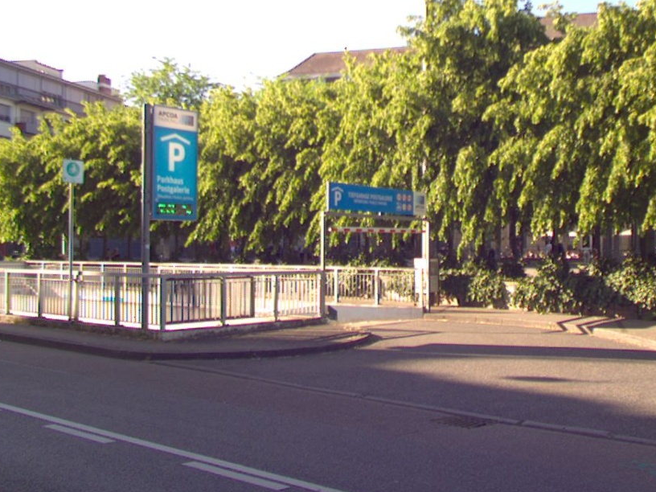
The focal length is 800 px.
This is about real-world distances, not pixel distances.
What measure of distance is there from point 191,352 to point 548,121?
10012mm

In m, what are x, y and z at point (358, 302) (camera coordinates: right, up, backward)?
(0.94, -1.65, -24.05)

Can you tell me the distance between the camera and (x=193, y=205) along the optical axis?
14.9 meters

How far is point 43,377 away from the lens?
10.4 meters

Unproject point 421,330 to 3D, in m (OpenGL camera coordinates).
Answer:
(1.95, -1.69, -16.50)

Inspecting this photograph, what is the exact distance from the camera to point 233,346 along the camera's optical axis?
12966 mm

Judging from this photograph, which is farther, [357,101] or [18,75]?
[18,75]

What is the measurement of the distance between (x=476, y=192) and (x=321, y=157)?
827 cm

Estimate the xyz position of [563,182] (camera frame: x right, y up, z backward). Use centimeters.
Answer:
(506, 132, -1703)

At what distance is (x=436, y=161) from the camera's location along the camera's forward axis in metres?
20.4

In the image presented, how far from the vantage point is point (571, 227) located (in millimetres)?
18005

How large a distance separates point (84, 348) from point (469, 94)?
35.9 feet

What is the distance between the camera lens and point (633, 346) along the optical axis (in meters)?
12.9

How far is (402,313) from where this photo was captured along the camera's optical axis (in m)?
19.7

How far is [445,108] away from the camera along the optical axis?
1997cm

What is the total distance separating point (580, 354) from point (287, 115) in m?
17.6

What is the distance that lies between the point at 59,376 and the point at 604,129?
1147 centimetres

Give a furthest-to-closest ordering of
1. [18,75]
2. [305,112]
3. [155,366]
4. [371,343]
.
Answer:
[18,75] → [305,112] → [371,343] → [155,366]

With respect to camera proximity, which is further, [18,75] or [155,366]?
[18,75]

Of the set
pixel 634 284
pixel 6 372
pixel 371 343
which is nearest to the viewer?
pixel 6 372

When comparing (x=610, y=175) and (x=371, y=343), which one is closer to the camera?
(x=371, y=343)

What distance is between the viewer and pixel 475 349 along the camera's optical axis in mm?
12856

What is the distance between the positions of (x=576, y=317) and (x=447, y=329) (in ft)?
9.72
